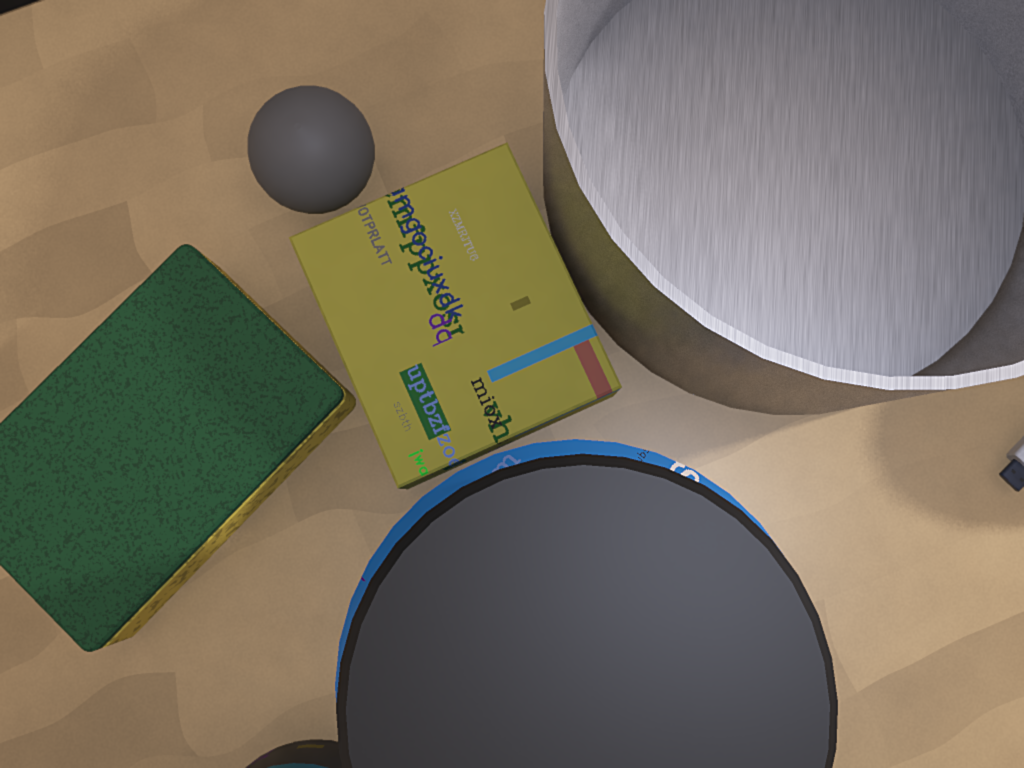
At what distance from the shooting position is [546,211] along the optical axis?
31.6cm

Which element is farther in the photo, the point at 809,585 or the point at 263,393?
the point at 809,585

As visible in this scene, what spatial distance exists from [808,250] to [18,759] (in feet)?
0.991

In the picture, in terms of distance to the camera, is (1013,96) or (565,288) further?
(1013,96)

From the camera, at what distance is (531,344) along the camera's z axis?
0.926ft

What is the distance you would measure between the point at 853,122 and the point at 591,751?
0.801 feet

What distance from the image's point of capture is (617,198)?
31.3 centimetres

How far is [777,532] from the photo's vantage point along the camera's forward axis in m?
0.304

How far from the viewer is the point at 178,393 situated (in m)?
0.280

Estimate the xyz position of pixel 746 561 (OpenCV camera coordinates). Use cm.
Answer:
(3.8, 2.9, 15.4)

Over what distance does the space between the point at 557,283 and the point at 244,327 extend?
9.5 centimetres

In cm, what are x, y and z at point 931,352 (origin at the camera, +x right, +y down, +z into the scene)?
(13.7, -1.0, 30.7)

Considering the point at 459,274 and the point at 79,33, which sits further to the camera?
the point at 79,33

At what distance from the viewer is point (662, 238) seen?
31.2 centimetres

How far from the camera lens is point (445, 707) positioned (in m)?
0.151

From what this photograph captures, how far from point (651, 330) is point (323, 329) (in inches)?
4.53

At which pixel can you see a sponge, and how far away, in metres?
(154, 447), 0.278 metres

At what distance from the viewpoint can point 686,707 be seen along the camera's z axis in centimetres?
15.1
